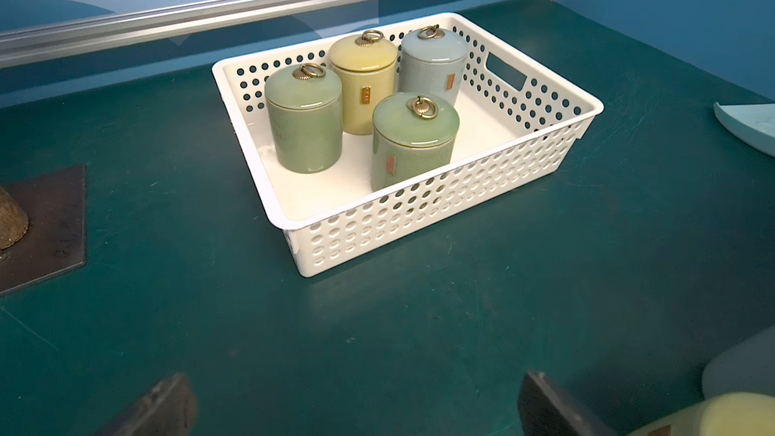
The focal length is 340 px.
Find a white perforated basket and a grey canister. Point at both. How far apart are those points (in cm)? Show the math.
White perforated basket: pixel (348, 222), depth ≈ 26.6 cm
Grey canister: pixel (432, 47), depth ≈ 39.6 cm
Gap across the image ≈ 20.1 cm
Depth gap = 39.6 - 26.6 = 13.0 cm
Straight-line distance = sqrt(gap across the image^2 + depth gap^2) = sqrt(20.1^2 + 13.0^2) = 23.9 cm
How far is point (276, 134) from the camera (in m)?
0.354
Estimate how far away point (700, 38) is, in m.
0.559
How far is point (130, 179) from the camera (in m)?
0.369
